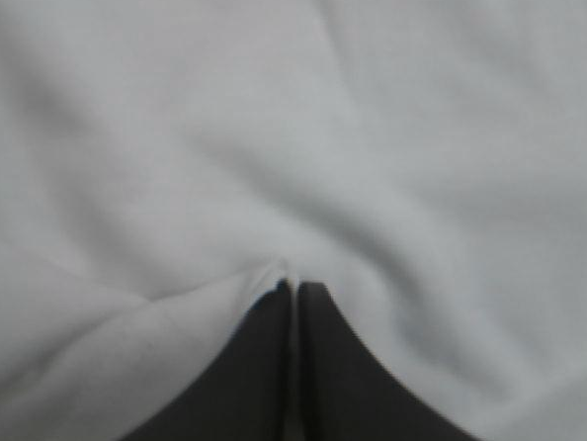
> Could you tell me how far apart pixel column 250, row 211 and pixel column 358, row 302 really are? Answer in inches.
1.5 in.
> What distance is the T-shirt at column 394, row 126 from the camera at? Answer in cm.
12.9 cm.
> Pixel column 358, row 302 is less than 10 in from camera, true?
Yes.
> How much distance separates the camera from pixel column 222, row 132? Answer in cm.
11.9 cm.
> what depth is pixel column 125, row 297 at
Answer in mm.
119 mm.
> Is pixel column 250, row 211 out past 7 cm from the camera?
Yes.
